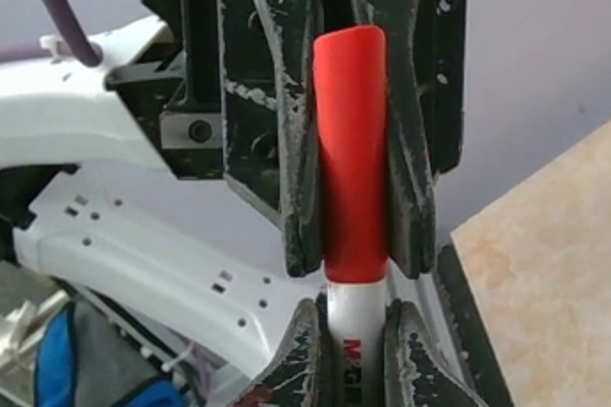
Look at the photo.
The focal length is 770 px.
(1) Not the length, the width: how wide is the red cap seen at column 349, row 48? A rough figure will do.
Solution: 1 cm.
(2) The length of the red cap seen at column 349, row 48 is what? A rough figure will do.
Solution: 4 cm.
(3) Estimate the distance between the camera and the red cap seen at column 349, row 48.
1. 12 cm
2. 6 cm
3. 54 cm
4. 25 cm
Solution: 1.
